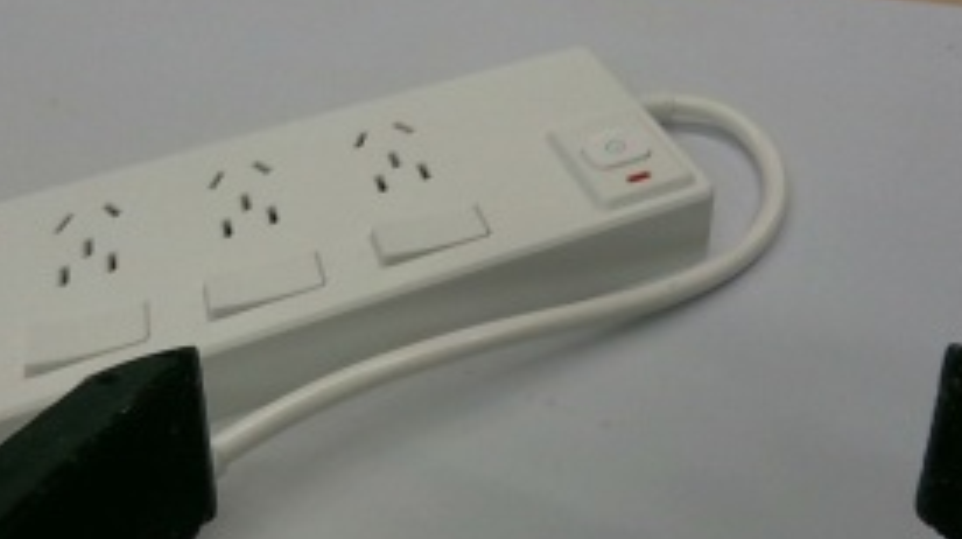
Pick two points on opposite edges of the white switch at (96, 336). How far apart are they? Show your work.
Physical span ≈ 3.0 cm
Endpoints: (25, 350), (149, 326)
Span in pixels = sqrt((149 - 25)^2 + (350 - 326)^2) = 126 px
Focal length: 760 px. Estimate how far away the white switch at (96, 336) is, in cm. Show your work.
Distance from the camera = focal length * physical span / span in pixels = 760 * 3.0 / 126 = 18.1 cm
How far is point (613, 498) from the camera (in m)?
0.172
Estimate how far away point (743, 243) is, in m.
0.214
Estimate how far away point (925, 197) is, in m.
0.228
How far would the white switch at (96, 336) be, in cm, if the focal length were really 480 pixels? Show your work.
Distance from the camera = focal length * physical span / span in pixels = 480 * 3.0 / 126 = 11.4 cm
